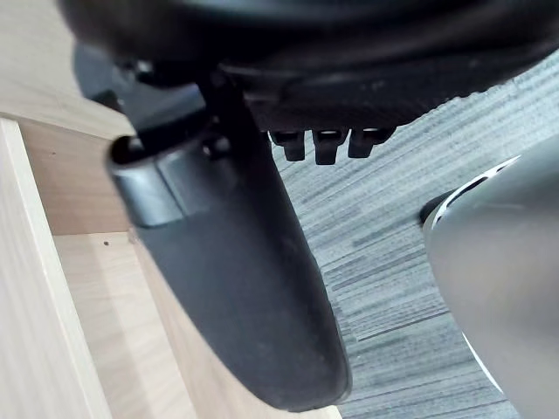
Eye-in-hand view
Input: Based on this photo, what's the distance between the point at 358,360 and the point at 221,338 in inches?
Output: 24.6 inches
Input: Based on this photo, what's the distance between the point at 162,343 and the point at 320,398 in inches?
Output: 29.2 inches
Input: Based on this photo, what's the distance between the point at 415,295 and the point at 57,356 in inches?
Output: 22.3 inches
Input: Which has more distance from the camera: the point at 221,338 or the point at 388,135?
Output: the point at 388,135
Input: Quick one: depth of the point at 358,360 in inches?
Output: 23.1 inches
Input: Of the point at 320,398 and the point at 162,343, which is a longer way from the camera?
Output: the point at 162,343
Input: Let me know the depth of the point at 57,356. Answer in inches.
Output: 10.2 inches
